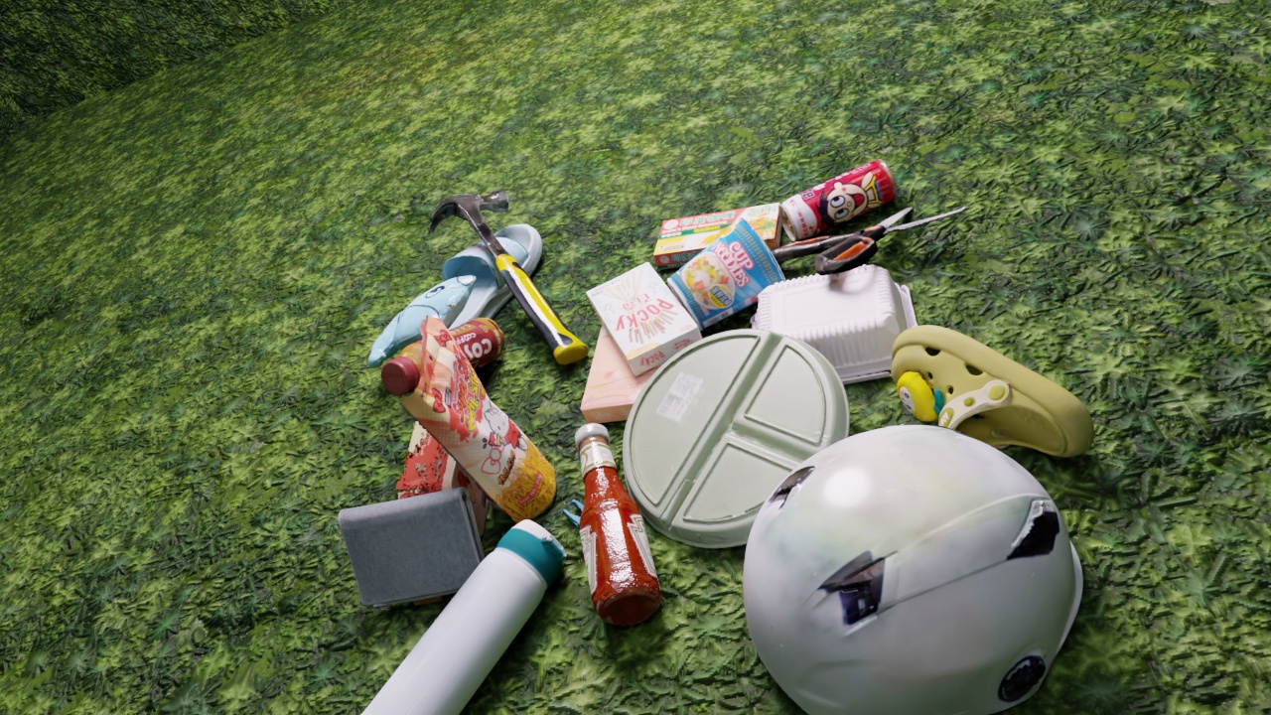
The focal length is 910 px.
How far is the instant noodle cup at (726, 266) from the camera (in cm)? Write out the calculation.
Edges: (688, 311), (768, 246)
Actual size ≈ 11.7 cm
Apparent size = √((768 - 688)² + (311 - 246)²) = 103 px
Depth = focal length · actual size / apparent size = 910 · 11.7 / 103 = 103.4 cm
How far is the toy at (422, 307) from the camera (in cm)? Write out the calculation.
Edges: (368, 366), (474, 276)
Actual size ≈ 17.1 cm
Apparent size = √((474 - 368)² + (366 - 276)²) = 139 px
Depth = focal length · actual size / apparent size = 910 · 17.1 / 139 = 111.9 cm
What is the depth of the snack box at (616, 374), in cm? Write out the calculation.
Edges: (609, 333), (588, 422)
Actual size ≈ 10.2 cm
Apparent size = √((609 - 588)² + (422 - 333)²) = 91 px
Depth = focal length · actual size / apparent size = 910 · 10.2 / 91 = 102.0 cm
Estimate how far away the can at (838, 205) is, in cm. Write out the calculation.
Edges: (784, 225), (892, 177)
Actual size ≈ 14.3 cm
Apparent size = √((892 - 784)² + (225 - 177)²) = 118 px
Depth = focal length · actual size / apparent size = 910 · 14.3 / 118 = 110.3 cm
